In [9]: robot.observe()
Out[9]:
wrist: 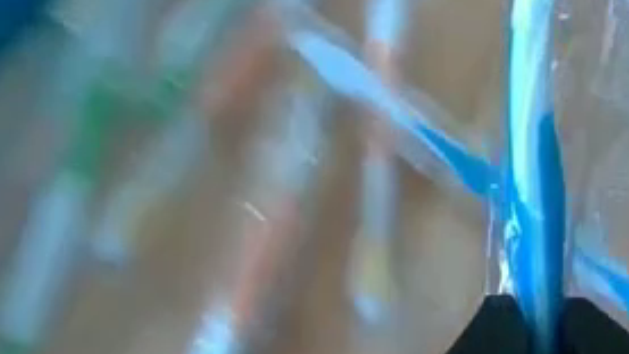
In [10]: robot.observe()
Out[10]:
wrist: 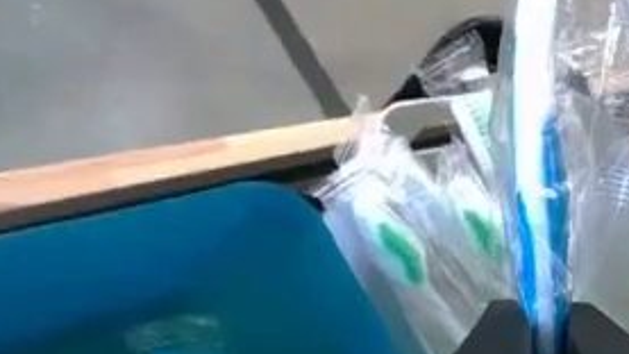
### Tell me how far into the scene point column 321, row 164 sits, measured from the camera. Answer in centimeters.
32

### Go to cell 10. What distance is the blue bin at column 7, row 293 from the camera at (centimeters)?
20

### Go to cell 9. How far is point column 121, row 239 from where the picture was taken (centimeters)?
28

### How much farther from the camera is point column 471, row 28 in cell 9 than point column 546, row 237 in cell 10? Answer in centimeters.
23

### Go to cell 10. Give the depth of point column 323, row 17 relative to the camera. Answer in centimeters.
185

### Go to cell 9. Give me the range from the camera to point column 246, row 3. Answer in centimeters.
32

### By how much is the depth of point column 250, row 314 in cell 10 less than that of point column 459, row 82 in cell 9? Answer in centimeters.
7

